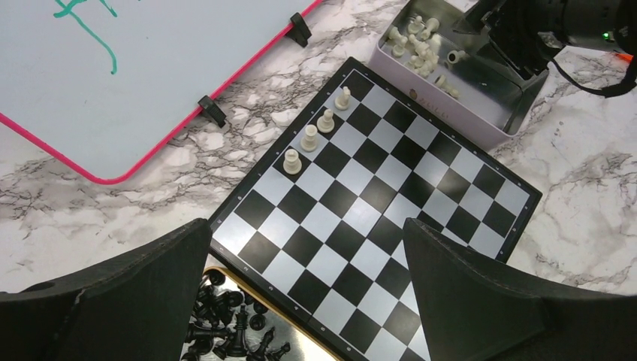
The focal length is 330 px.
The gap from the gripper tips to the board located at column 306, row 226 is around 20 cm.
